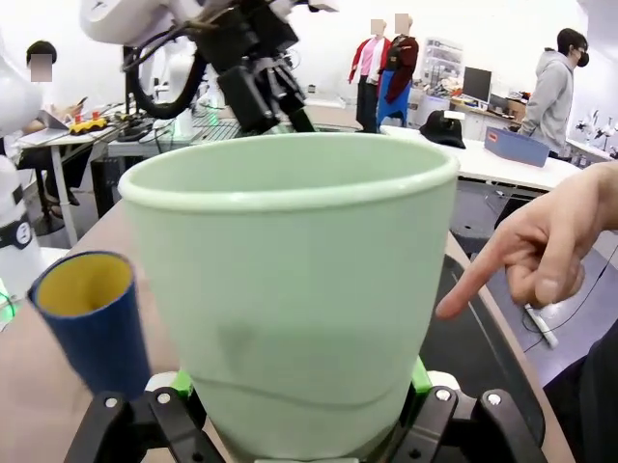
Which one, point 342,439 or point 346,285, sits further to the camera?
point 342,439

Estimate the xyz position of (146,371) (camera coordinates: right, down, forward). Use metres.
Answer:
(-0.137, 0.111, 0.255)

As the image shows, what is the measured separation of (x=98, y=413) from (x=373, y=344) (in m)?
0.08

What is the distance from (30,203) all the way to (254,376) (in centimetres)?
334.2

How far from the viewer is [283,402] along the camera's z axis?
74 mm

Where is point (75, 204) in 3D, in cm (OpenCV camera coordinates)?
(-179.8, -26.2, 225.0)

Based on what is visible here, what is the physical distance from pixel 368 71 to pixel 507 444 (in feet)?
13.28

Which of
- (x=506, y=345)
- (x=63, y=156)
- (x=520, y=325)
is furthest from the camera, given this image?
(x=520, y=325)

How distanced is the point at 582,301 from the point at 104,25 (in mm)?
2717

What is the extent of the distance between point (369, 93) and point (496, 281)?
2438mm

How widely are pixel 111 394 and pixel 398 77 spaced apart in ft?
11.39

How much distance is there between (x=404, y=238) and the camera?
0.06 m

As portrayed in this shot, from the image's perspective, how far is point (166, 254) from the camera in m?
0.06

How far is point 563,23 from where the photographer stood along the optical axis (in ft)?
9.92

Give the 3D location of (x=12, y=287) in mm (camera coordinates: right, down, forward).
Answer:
(-538, 88, 459)

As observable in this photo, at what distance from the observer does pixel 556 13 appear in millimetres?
3001

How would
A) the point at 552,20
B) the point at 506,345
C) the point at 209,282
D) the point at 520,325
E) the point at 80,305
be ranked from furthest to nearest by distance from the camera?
the point at 552,20, the point at 520,325, the point at 506,345, the point at 80,305, the point at 209,282

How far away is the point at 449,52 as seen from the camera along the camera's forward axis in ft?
12.11

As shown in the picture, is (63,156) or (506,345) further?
(63,156)

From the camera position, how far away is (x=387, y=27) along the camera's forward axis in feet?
11.46

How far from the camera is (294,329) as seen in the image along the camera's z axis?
2.50 inches

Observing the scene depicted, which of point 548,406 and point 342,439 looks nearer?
point 342,439

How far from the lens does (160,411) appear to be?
0.274ft
